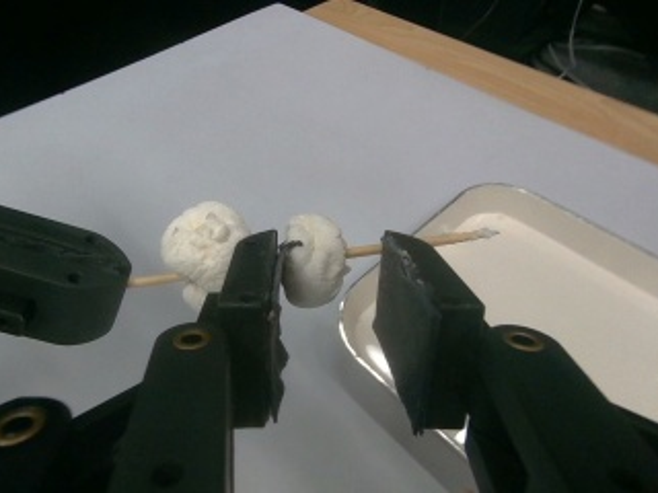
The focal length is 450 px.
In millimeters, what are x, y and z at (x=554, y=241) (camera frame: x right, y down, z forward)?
(127, -3, 268)

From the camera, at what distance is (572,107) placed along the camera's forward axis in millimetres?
397

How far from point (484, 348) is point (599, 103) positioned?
40.9 cm

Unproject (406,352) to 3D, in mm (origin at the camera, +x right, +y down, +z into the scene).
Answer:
(14, 19, 83)

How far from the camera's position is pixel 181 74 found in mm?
388

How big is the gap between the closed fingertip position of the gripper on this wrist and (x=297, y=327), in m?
0.12

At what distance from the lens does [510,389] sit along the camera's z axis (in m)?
0.06

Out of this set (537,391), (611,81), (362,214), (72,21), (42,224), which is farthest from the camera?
(611,81)

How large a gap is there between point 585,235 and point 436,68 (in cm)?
24.3

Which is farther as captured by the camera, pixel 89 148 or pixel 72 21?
pixel 72 21

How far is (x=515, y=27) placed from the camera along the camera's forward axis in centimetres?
145.1

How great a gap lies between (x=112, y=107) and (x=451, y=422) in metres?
0.37

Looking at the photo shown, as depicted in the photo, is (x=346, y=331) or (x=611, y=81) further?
(x=611, y=81)

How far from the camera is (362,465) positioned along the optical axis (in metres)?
0.19

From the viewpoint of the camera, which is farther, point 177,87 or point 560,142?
point 177,87

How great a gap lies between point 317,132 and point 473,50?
0.755 feet

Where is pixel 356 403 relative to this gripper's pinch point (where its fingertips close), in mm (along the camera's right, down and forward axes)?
(15, 65, 93)

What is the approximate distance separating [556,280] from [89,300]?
0.767ft

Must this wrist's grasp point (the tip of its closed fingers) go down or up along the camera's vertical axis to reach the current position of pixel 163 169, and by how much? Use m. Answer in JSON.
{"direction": "up", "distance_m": 0.061}

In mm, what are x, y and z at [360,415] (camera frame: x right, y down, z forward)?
(14, 76, 203)

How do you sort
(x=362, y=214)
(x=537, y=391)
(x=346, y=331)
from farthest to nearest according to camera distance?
(x=362, y=214)
(x=346, y=331)
(x=537, y=391)

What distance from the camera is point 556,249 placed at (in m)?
0.27

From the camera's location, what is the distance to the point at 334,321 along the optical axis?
0.764ft

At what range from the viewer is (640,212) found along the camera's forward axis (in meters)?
0.29

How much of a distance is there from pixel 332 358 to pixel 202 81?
280 millimetres

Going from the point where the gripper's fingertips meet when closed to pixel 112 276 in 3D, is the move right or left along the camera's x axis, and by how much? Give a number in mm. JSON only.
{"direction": "left", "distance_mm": 48}

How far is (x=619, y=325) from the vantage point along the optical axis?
0.23m
